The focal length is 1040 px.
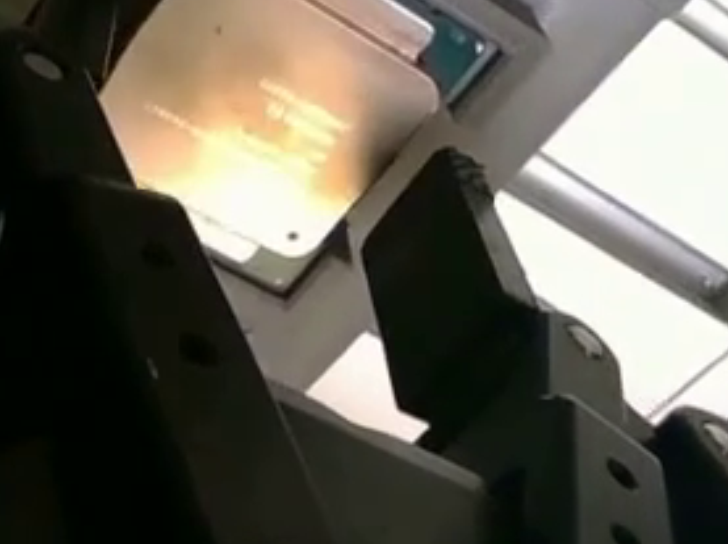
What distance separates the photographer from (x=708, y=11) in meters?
0.169

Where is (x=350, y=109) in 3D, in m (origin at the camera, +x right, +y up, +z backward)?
(-0.002, 0.023, -0.147)

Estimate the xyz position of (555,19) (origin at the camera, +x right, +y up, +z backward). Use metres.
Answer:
(0.029, 0.038, -0.157)

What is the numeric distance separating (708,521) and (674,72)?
0.088m

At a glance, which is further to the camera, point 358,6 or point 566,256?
point 566,256

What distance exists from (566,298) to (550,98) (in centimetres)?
5.1

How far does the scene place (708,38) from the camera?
6.79 inches

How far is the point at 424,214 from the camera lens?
0.147 metres

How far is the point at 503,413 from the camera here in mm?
112

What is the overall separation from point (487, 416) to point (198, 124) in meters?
0.060

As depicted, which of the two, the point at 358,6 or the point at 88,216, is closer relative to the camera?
the point at 88,216

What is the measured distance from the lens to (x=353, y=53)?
0.465 ft

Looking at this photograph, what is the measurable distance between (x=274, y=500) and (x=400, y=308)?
7.0cm

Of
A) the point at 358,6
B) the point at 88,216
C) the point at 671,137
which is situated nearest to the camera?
the point at 88,216

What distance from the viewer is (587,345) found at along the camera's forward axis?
125 mm

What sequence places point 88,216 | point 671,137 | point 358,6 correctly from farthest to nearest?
1. point 671,137
2. point 358,6
3. point 88,216

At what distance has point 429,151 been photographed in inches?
6.22

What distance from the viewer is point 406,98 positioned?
14.7cm

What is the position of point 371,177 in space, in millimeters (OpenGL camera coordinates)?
(1, 14, -156)

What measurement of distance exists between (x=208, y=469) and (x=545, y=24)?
10.8 centimetres

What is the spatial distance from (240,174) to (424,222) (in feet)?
0.091

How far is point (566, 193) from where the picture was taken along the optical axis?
18.9 cm
